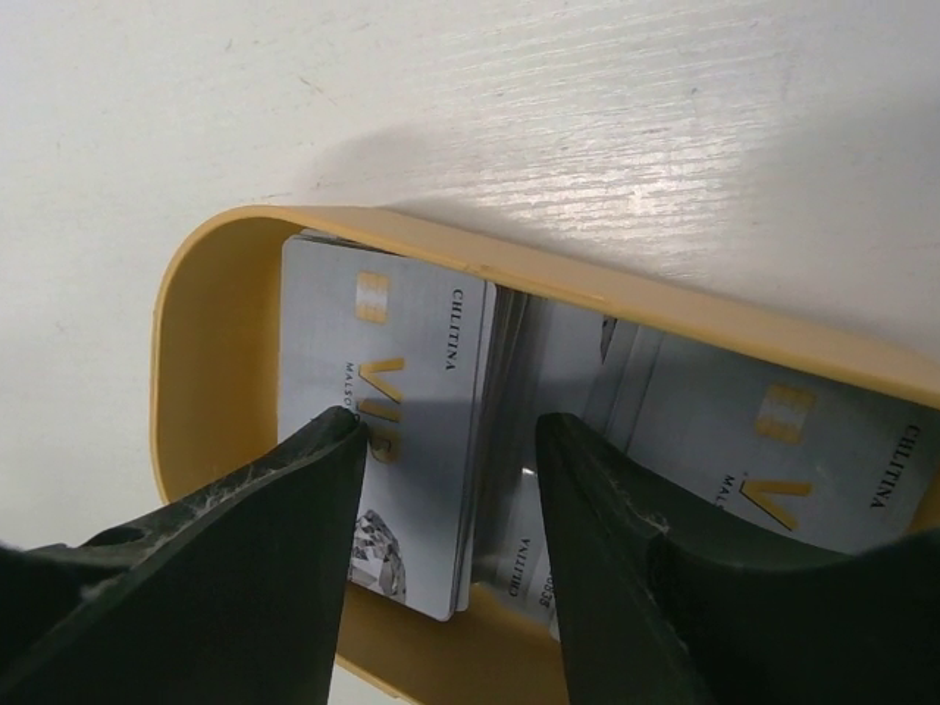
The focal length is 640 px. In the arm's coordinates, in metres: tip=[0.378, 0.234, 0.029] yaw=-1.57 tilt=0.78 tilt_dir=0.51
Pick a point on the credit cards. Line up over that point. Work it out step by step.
Credit cards: pixel (409, 337)
Where the gripper would land: (450, 427)
Error right in the picture ~ -0.006 m
Error up in the picture ~ 0.023 m
Picture right, in the arm's axes = (cos(yaw), sin(yaw)) = (cos(-1.57), sin(-1.57)) = (0.001, -1.000)
Picture up, in the arm's axes = (-sin(yaw), cos(yaw)) = (1.000, 0.001)
Move = error right * picture right + error up * picture up = -0.006 * (0.001, -1.000) + 0.023 * (1.000, 0.001) = (0.023, 0.006) m
New position = tip + move = (0.378, 0.234) + (0.023, 0.006) = (0.401, 0.240) m
Length of the move = sqrt(0.023**2 + 0.006**2) = 0.024 m
Lined up already (within 0.02 m)? 0.024 >= 0.02, so no
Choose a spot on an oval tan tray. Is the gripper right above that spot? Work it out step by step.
Oval tan tray: pixel (174, 309)
Where the gripper would land: (450, 427)
Error right in the picture ~ -0.063 m
Error up in the picture ~ 0.027 m
Picture right, in the arm's axes = (cos(yaw), sin(yaw)) = (cos(-1.57), sin(-1.57)) = (0.001, -1.000)
Picture up, in the arm's axes = (-sin(yaw), cos(yaw)) = (1.000, 0.001)
Move = error right * picture right + error up * picture up = -0.063 * (0.001, -1.000) + 0.027 * (1.000, 0.001) = (0.027, 0.063) m
New position = tip + move = (0.378, 0.234) + (0.027, 0.063) = (0.405, 0.297) m
Length of the move = sqrt(0.027**2 + 0.063**2) = 0.069 m
Lined up (within 0.02 m)? 0.069 >= 0.02, so no
